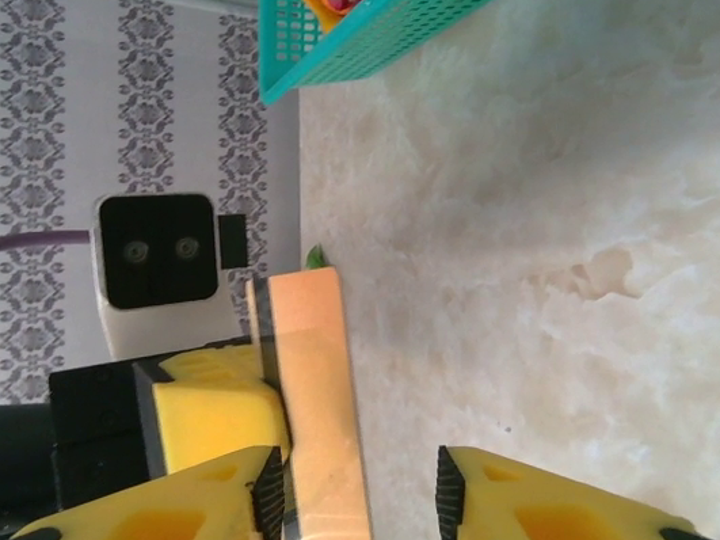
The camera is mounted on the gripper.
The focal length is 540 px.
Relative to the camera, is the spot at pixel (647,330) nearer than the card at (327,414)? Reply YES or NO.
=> NO
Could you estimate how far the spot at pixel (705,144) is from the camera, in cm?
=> 23.3 centimeters
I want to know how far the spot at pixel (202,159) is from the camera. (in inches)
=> 29.7 inches
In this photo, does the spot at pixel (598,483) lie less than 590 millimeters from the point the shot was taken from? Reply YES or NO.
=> YES
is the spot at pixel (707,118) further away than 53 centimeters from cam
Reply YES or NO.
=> NO
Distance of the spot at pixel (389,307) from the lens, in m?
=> 0.507 meters
